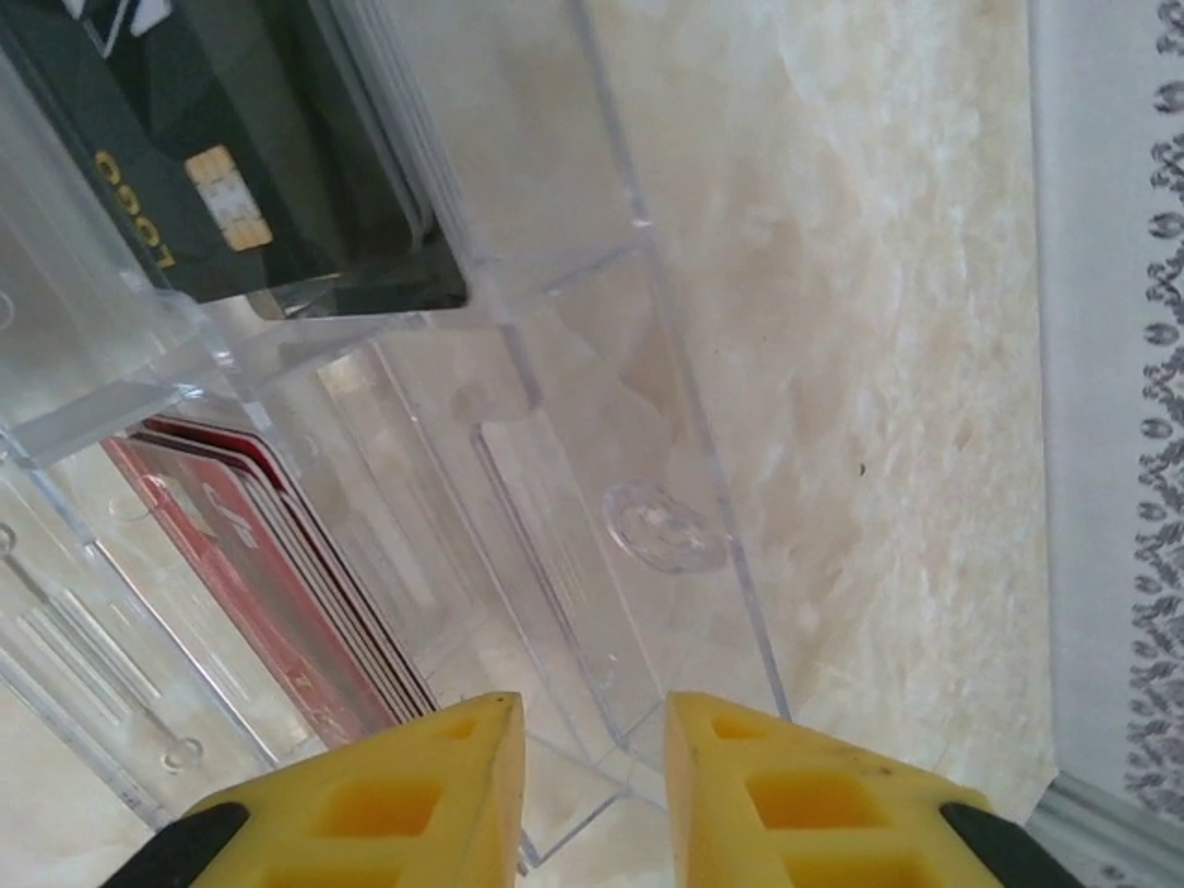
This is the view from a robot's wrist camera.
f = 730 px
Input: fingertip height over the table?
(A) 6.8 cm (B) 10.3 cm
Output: B
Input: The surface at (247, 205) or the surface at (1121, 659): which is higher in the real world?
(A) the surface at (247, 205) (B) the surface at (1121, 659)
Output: A
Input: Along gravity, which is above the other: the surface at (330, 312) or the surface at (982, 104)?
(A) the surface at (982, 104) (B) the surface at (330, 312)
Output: B
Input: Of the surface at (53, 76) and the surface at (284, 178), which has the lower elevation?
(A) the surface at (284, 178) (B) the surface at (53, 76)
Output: B
